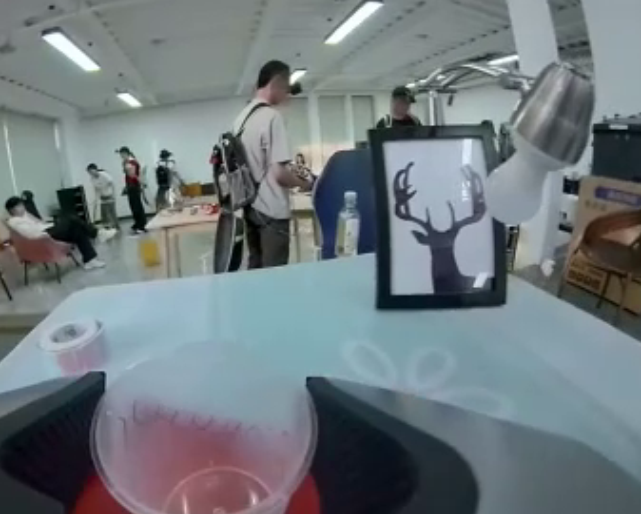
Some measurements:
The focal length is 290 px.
> The surface at column 126, row 31 vs the surface at column 227, row 56, which is nearer the lens? Answer in JSON.
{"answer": "surface at column 126, row 31"}
> Quick one: depth of the surface at column 246, row 84? Report lengths in cm. Answer in JSON.
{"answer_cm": 460}
> Is the camera more than 40 cm away from the surface at column 362, row 368? Answer in JSON.
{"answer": false}
